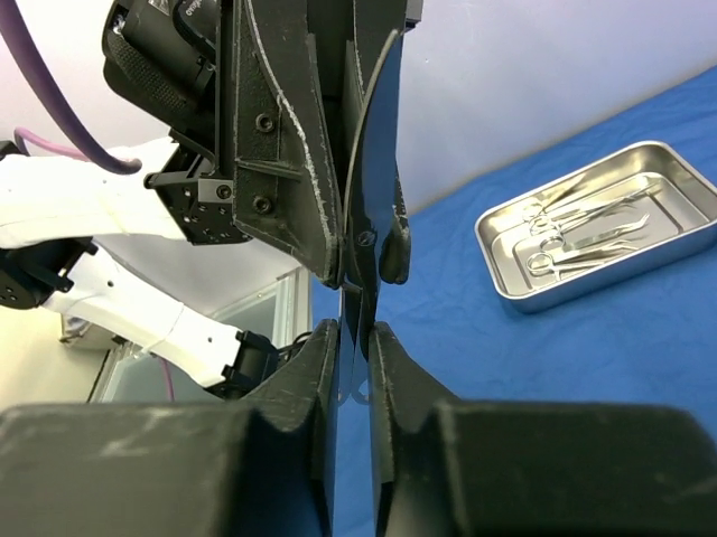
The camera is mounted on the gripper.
Under 1000 mm from the camera, the spot at pixel column 447, row 292? Reply YES or NO. -> YES.
Compared with the spot at pixel column 552, row 260, is the spot at pixel column 602, row 275 farther from the camera? Reply YES or NO. -> NO.
Depth estimate for the spot at pixel column 686, row 46, please. -> Depth: 606 mm.
How much distance separates the camera from the spot at pixel column 668, row 124? -> Close to 579 mm.
Along the viewing direction, how far away is the spot at pixel column 309, row 459? -> The spot at pixel column 309, row 459 sits about 58 mm away.
Using depth, how far is the spot at pixel column 558, row 278 from the spot at pixel column 447, row 292? -> Best guess: 142 mm.
